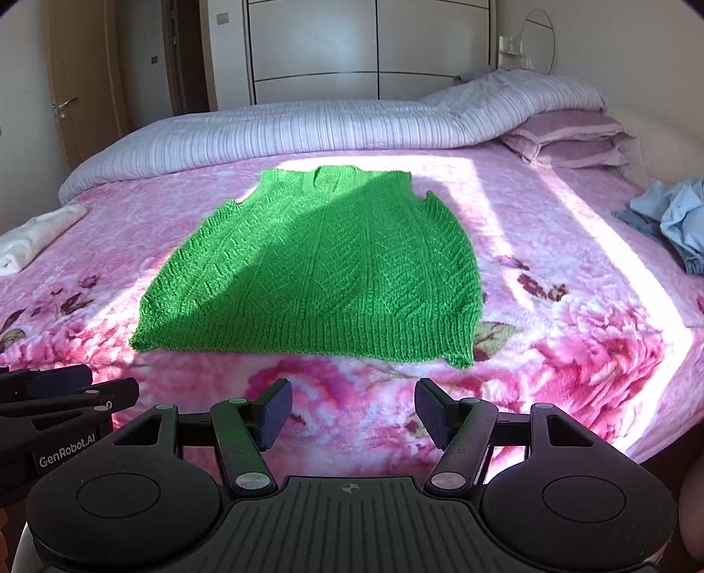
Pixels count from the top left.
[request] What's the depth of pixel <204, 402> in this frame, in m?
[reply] Pixel <204, 402> sits about 0.241 m away.
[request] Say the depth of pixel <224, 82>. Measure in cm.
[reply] 171.9 cm or so.
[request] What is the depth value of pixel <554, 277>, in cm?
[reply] Depth: 36.1 cm.
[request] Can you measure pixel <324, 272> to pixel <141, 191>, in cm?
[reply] Estimated: 72.0 cm.
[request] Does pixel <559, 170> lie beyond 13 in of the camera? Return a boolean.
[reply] true
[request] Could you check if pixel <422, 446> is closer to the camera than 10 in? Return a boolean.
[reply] true
